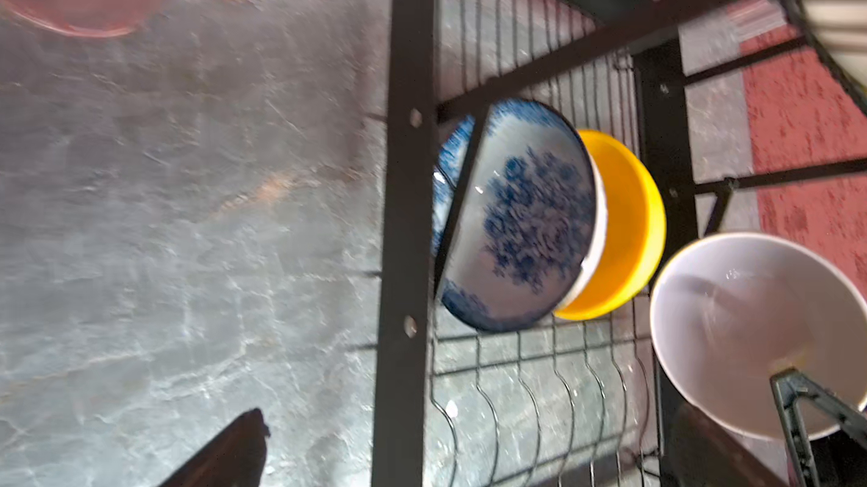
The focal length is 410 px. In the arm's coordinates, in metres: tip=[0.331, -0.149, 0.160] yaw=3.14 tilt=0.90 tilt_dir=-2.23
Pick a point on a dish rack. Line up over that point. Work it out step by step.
Dish rack: pixel (548, 482)
Spot straight below the gripper: (283, 355)
Error right in the image: about 0.196 m
Error up in the image: about -0.104 m
Image right, in the arm's axes = (cos(yaw), sin(yaw)) = (cos(3.14), sin(3.14)) = (-1.000, 0.002)
Image up, in the arm's axes = (-sin(yaw), cos(yaw)) = (-0.002, -1.000)
Move = error right * image right + error up * image up = 0.196 * (-1.000, 0.002) + (-0.104) * (-0.002, -1.000) = (-0.196, 0.104) m
Target = tip + move = (0.331, -0.149) + (-0.196, 0.104) = (0.135, -0.045) m
Distance to move = sqrt((-0.196)^2 + 0.104^2) = 0.222 m
Lined up already (within 0.02 m)? 0.222 >= 0.02, so no
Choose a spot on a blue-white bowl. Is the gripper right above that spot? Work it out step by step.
Blue-white bowl: pixel (532, 208)
Spot straight below the gripper: (283, 355)
Error right in the image: about 0.119 m
Error up in the image: about 0.074 m
Image right, in the arm's axes = (cos(yaw), sin(yaw)) = (cos(3.14), sin(3.14)) = (-1.000, 0.002)
Image up, in the arm's axes = (-sin(yaw), cos(yaw)) = (-0.002, -1.000)
Move = error right * image right + error up * image up = 0.119 * (-1.000, 0.002) + 0.074 * (-0.002, -1.000) = (-0.119, -0.074) m
Target = tip + move = (0.331, -0.149) + (-0.119, -0.074) = (0.212, -0.223) m
Distance to move = sqrt((-0.119)^2 + (-0.074)^2) = 0.140 m
Lined up (within 0.02 m)? 0.140 >= 0.02, so no
